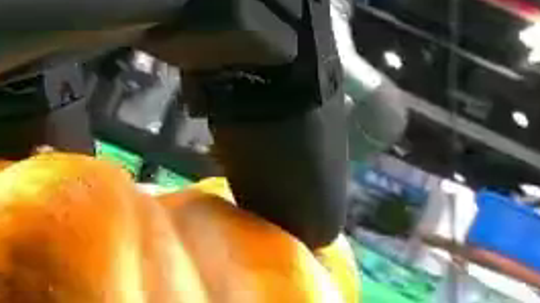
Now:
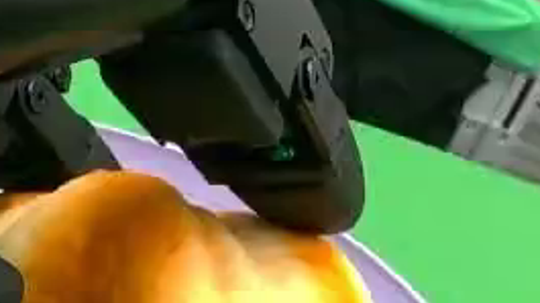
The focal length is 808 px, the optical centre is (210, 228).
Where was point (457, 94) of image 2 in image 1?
out of view
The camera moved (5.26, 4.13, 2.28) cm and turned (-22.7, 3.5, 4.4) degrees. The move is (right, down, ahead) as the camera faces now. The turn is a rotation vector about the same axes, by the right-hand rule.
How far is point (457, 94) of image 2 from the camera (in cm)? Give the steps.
Same point in image 1: out of view, so can't triangulate
Depth by eye ≈ 96.5 cm
